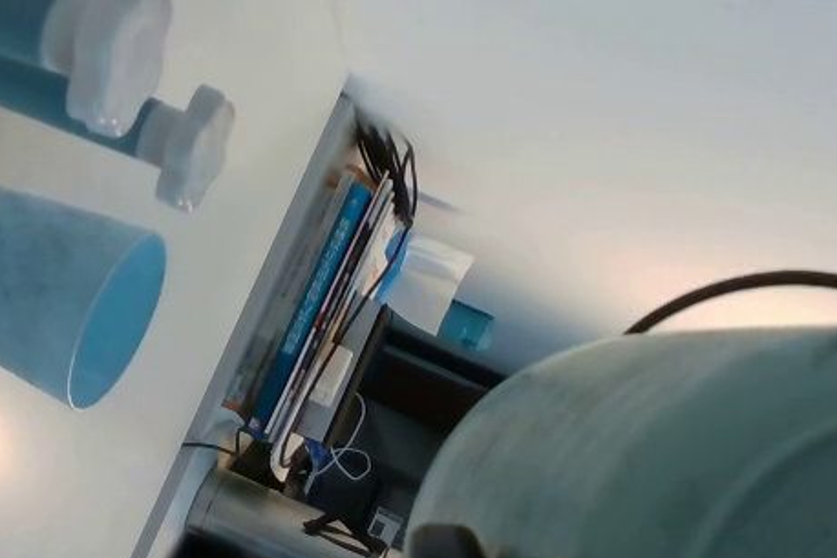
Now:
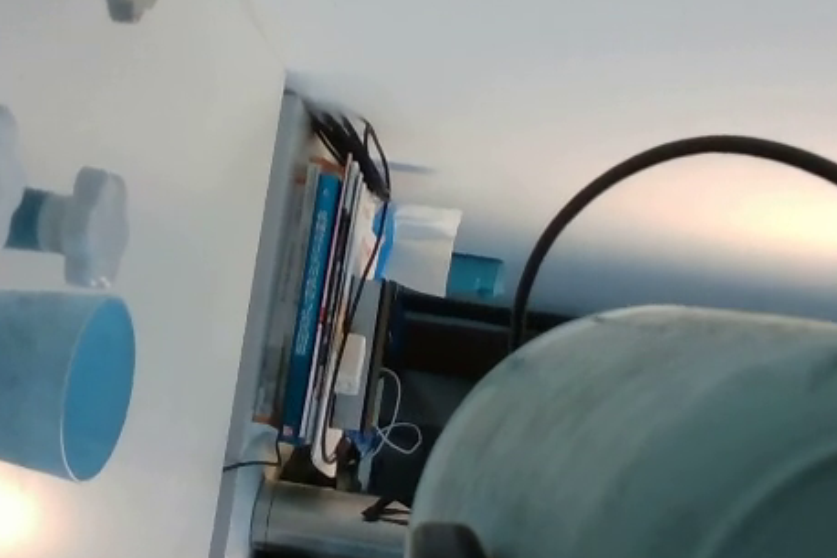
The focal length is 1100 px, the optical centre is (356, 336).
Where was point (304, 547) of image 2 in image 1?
[237, 543]
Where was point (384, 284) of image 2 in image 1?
[383, 307]
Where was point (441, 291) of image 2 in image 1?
[434, 329]
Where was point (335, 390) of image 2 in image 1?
[310, 397]
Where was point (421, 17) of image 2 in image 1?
[499, 55]
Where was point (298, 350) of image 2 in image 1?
[286, 348]
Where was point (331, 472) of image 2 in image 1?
[282, 477]
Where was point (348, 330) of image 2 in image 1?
[338, 341]
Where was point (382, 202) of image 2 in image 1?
[404, 227]
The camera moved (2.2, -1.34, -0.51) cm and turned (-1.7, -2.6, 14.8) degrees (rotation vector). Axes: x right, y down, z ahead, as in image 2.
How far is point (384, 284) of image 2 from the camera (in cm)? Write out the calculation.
Same point in image 1: (383, 307)
Lens distortion: small
Corrected for the turn = (383, 307) rotated by (1.7, 2.6, -14.8) degrees = (420, 262)
Disparity in x = 420 - 384 = 36 px
Pixels from centre = 420 - 356 = 64 px
Depth = (focal length * move right - pixels from centre * move ahead) / disparity = (1100 * 2.2 - 64 * (-0.51)) / 36 = (2420 - (-32.64)) / 36 = 2452.64 / 36 = 68.1 cm
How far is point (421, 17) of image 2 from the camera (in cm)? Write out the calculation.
Same point in image 1: (499, 55)
Lens distortion: small
Corrected for the turn = (499, 55) rotated by (1.7, 2.6, -14.8) degrees = (469, -15)
Disparity in x = 469 - 421 = 48 px
Pixels from centre = 469 - 356 = 113 px
Depth = (focal length * move right - pixels from centre * move ahead) / disparity = (1100 * 2.2 - 113 * (-0.51)) / 48 = (2420 - (-57.63)) / 48 = 2477.63 / 48 = 51.6 cm
